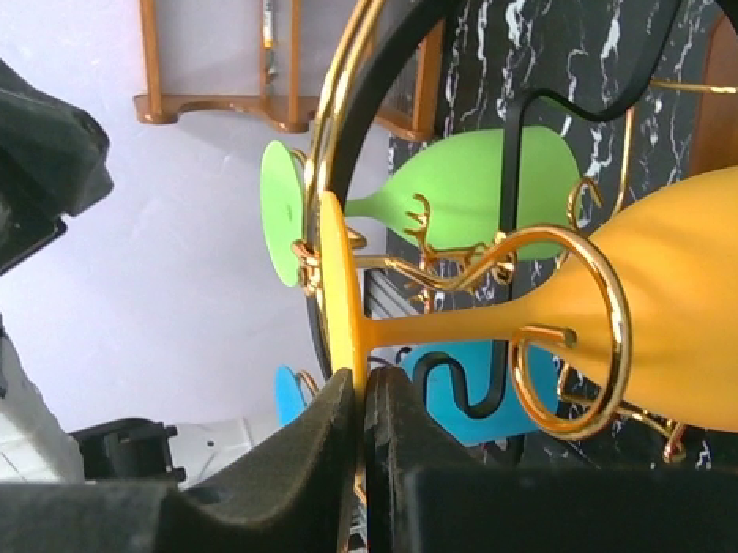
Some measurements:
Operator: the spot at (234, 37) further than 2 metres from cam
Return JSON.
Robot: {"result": false}
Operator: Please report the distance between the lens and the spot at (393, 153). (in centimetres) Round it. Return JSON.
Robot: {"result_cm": 83}
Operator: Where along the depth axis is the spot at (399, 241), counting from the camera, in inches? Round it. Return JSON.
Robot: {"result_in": 33}
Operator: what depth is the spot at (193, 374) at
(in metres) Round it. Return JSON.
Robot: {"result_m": 0.92}
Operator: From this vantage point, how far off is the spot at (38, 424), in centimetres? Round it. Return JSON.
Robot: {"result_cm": 46}
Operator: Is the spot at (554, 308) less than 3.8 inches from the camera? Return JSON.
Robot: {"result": false}
